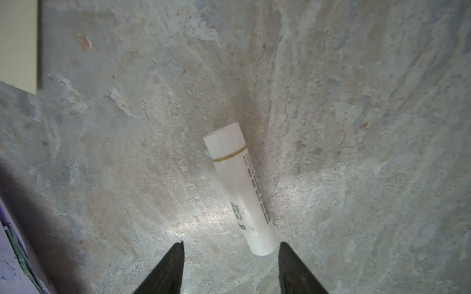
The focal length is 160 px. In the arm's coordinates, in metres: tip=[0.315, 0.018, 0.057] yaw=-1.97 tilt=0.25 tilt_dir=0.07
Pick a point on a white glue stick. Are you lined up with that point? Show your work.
White glue stick: at (224, 141)
Spot straight below the gripper: (231, 207)
Error right in the picture ≈ -0.003 m
Error up in the picture ≈ 0.056 m
Picture right, in the arm's axes = (cos(yaw), sin(yaw)) = (cos(-1.97), sin(-1.97)) = (-0.389, -0.921)
Picture up, in the arm's axes = (-sin(yaw), cos(yaw)) = (0.921, -0.389)
Move = error right × picture right + error up × picture up = -0.003 × (-0.389, -0.921) + 0.056 × (0.921, -0.389) = (0.053, -0.019) m
Goal = tip + move = (0.315, 0.018) + (0.053, -0.019) = (0.368, -0.001) m
Length of the move = √(0.053² + (-0.019)²) = 0.056 m
Lined up (within 0.02 m)? 0.056 ≥ 0.02, so no
